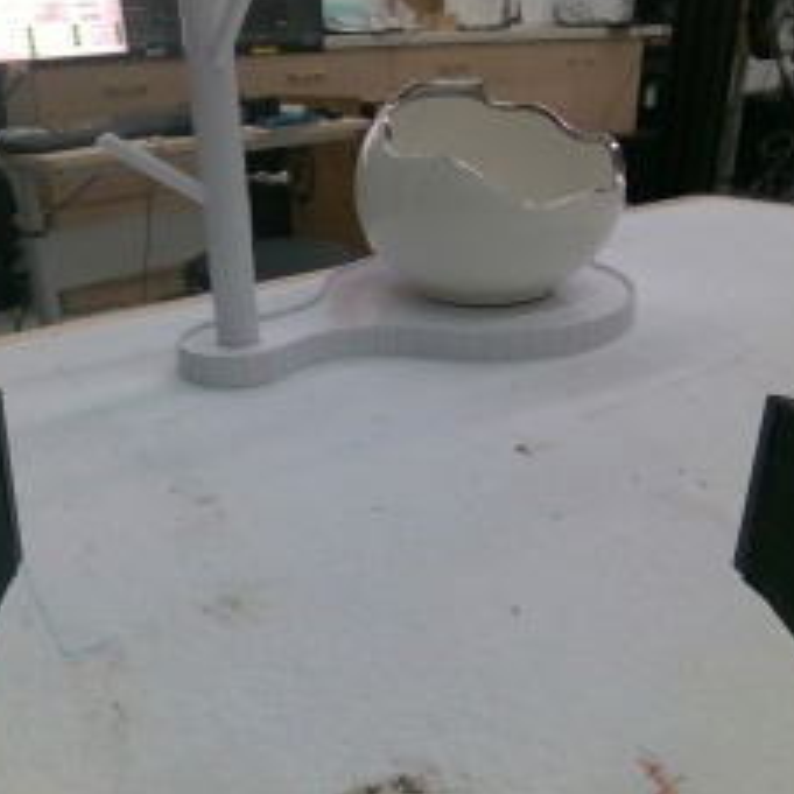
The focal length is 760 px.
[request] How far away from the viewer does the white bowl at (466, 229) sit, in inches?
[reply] Roughly 13.7 in.
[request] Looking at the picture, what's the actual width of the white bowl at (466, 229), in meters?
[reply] Roughly 0.123 m.
